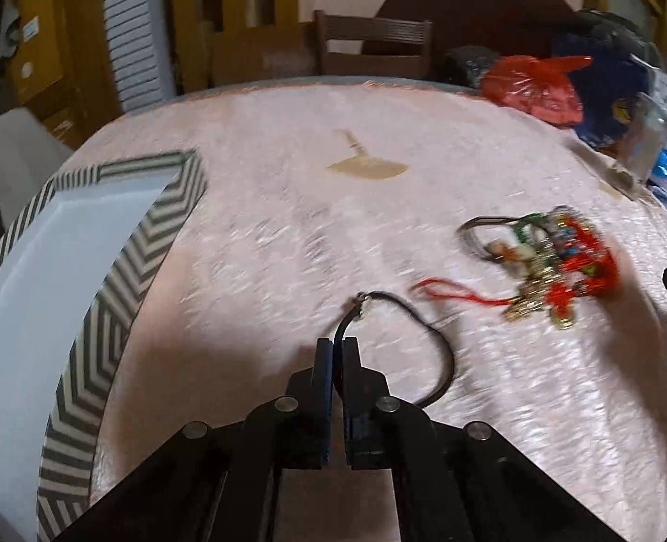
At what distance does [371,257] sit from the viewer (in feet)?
0.589

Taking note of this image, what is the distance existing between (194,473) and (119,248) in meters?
0.196

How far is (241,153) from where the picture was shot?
274mm

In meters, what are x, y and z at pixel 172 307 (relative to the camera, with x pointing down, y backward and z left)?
(0.021, -0.152, 0.094)

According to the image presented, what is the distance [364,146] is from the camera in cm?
28.3

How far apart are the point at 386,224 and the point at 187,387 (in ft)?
0.526

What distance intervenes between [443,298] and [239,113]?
366mm

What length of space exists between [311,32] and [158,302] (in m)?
0.954

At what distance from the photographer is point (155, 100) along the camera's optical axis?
2.665 feet

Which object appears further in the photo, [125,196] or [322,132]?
[322,132]

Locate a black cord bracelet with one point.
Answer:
[433,333]

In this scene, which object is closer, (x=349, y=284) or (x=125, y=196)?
(x=349, y=284)

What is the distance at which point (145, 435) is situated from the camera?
10.2cm

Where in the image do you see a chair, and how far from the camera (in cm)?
(376, 46), 81.1 cm

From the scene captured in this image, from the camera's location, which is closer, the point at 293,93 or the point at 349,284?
the point at 349,284

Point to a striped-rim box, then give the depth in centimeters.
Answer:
[113, 285], 12.1 centimeters

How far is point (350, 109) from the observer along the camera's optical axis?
1.187 ft

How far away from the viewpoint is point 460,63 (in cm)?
62.5

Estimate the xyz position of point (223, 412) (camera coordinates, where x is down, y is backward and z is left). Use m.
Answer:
(0.064, -0.116, 0.050)

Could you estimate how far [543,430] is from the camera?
104mm
